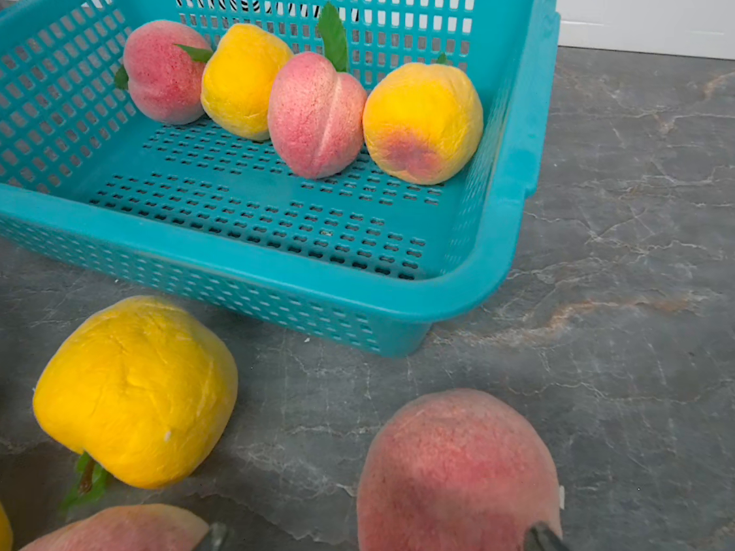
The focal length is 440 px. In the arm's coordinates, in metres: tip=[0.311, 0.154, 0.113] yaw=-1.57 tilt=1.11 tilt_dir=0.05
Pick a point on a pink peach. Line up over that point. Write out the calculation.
Pink peach: pixel (315, 96)
Going straight down, the gripper lands at: (410, 534)
Gap right in the image ≈ -0.053 m
Gap up in the image ≈ 0.220 m
Image right, in the arm's axes = (cos(yaw), sin(yaw)) = (cos(-1.57), sin(-1.57)) = (0.001, -1.000)
Image up, in the arm's axes = (-sin(yaw), cos(yaw)) = (1.000, 0.001)
Move = gap right · image right + gap up · image up = -0.053 · (0.001, -1.000) + 0.220 · (1.000, 0.001) = (0.220, 0.053) m
Target = tip + move = (0.311, 0.154) + (0.220, 0.053) = (0.531, 0.207) m
Distance to move = √(0.220² + 0.053²) = 0.226 m
Lined up already (within 0.02 m)? 0.226 ≥ 0.02, so no
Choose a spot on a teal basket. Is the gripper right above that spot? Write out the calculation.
Teal basket: pixel (2, 126)
Going straight down, the gripper lands at: (410, 534)
Gap right in the image ≈ -0.266 m
Gap up in the image ≈ 0.218 m
Image right, in the arm's axes = (cos(yaw), sin(yaw)) = (cos(-1.57), sin(-1.57)) = (0.001, -1.000)
Image up, in the arm's axes = (-sin(yaw), cos(yaw)) = (1.000, 0.001)
Move = gap right · image right + gap up · image up = -0.266 · (0.001, -1.000) + 0.218 · (1.000, 0.001) = (0.218, 0.266) m
Target = tip + move = (0.311, 0.154) + (0.218, 0.266) = (0.529, 0.420) m
Distance to move = √(0.218² + 0.266²) = 0.344 m
Lined up (within 0.02 m)? 0.344 ≥ 0.02, so no
